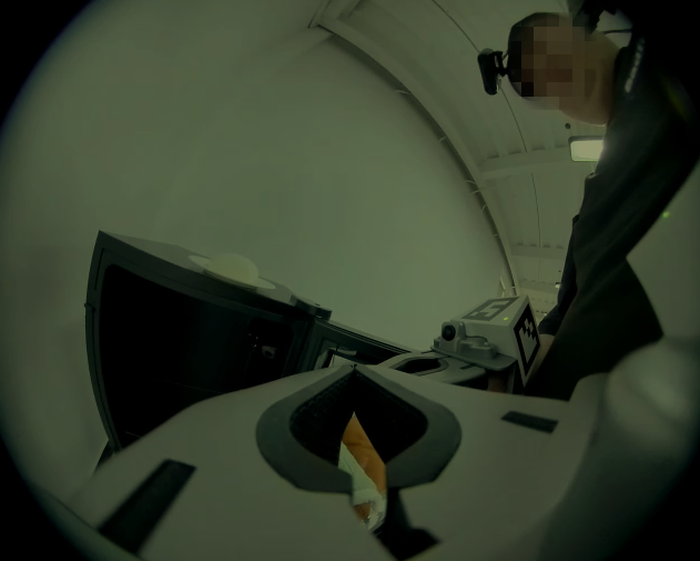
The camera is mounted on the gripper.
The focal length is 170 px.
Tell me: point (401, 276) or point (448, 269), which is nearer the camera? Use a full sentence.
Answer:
In the comparison between point (401, 276) and point (448, 269), the closer to the camera is point (401, 276).
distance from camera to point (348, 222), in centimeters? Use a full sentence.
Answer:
Seen from the camera, point (348, 222) lies at a depth of 82.6 centimeters.
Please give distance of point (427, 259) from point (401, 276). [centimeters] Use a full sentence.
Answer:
distance from point (427, 259) to point (401, 276) is roughly 30.7 centimeters
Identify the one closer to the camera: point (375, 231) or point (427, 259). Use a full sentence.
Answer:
In the comparison between point (375, 231) and point (427, 259), the closer to the camera is point (375, 231).
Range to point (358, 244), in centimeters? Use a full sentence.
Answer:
Seen from the camera, point (358, 244) lies at a depth of 87.0 centimeters.
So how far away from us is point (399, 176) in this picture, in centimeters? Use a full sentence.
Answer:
From the look of it, point (399, 176) is 96.4 centimeters from the camera.
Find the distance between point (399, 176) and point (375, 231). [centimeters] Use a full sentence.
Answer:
Between point (399, 176) and point (375, 231), the distance is 44.6 centimeters.
